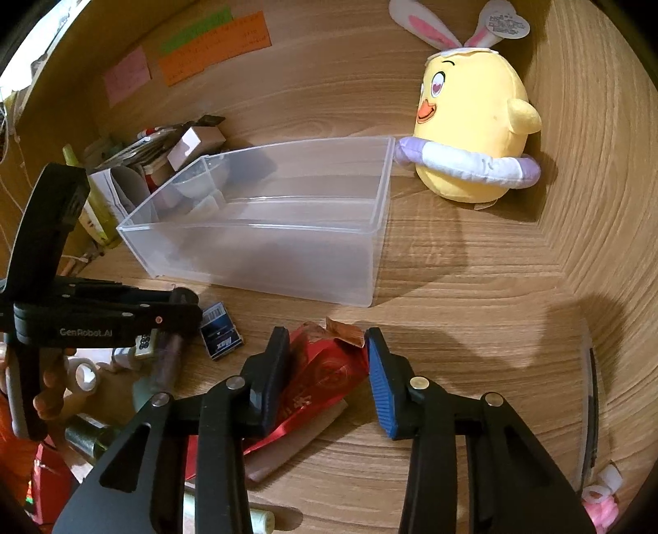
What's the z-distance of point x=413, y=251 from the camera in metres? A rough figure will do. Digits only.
0.21
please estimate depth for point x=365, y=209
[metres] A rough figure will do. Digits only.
0.27
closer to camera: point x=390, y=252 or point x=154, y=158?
point x=390, y=252
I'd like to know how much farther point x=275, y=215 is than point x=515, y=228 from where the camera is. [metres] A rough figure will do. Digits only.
0.08
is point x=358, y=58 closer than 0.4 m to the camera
Yep
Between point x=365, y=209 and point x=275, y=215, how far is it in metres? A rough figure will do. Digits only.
0.10
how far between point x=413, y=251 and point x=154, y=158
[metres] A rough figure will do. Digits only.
0.39
